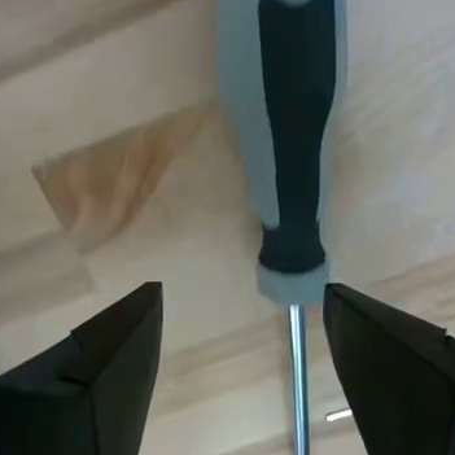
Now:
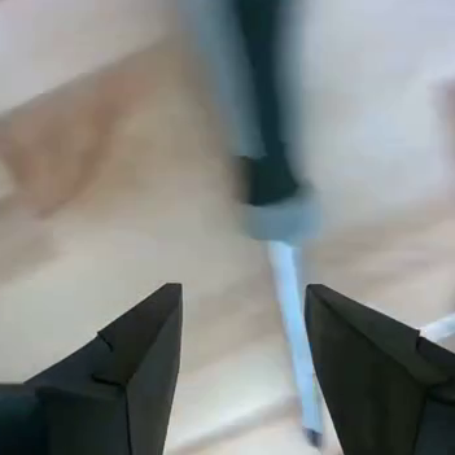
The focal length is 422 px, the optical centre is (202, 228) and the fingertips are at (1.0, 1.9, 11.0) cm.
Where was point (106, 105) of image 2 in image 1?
[150, 155]
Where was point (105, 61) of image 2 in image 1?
[153, 117]
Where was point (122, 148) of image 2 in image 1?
[162, 194]
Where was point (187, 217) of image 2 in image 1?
[213, 263]
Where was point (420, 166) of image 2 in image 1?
[450, 227]
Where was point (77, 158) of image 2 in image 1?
[119, 202]
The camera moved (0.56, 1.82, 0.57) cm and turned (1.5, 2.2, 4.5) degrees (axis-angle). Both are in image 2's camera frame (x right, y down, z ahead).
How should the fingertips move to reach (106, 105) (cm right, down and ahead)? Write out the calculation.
Same point in image 1: (150, 155)
Lens distortion: small
With the camera's turn undone = (150, 155) rotated by (-1.5, -2.2, -4.5) degrees = (129, 171)
Disparity in y = 171 - 105 = 66 px
Pixels from centre = 171 - 228 = -57 px
Depth = (focal length * move down - pixels from centre * move ahead) / disparity = (422 * 1.82 - (-57) * 0.57) / 66 = (768.04 - (-32.49)) / 66 = 800.53 / 66 = 12.1 cm
Right of the camera = (x - centre x) * depth / focal length = (106 - 202) * 12.1 / 422 = -2.8 cm
Down from the camera = (y - centre y) * depth / focal length = (105 - 228) * 12.1 / 422 = -3.5 cm
From the fingertips = (right, down, depth) - fingertips = (-2.8, -3.5, 12.1) - (1.0, 1.9, 11.0) = (-3.8, -5.4, 1.1) cm
Would closing now pinch that exact spot? no
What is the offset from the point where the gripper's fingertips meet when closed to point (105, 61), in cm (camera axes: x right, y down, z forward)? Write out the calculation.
Same point in image 1: (153, 117)
Lens distortion: small
With the camera's turn undone = (153, 117) rotated by (-1.5, -2.2, -4.5) degrees = (129, 133)
Disparity in y = 133 - 61 = 72 px
Pixels from centre = 133 - 228 = -95 px
Depth = (focal length * move down - pixels from centre * move ahead) / disparity = (422 * 1.82 - (-95) * 0.57) / 72 = (768.04 - (-54.15)) / 72 = 822.19 / 72 = 11.4 cm
Right of the camera = (x - centre x) * depth / focal length = (105 - 202) * 11.4 / 422 = -2.6 cm
Down from the camera = (y - centre y) * depth / focal length = (61 - 228) * 11.4 / 422 = -4.5 cm
From the fingertips = (right, down, depth) - fingertips = (-2.6, -4.5, 11.4) - (1.0, 1.9, 11.0) = (-3.6, -6.4, 0.4) cm
Would closing now pinch that exact spot? no
